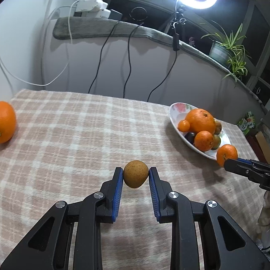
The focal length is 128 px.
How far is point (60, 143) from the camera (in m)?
0.167
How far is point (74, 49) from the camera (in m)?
0.311
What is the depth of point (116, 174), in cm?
10.6
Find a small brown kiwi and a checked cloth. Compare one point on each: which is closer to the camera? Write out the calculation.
Small brown kiwi: pixel (135, 174), depth ~ 10.8 cm
Checked cloth: pixel (72, 145), depth ~ 17.1 cm
Compare the depths: 10.8 < 17.1
Closer to the camera: small brown kiwi
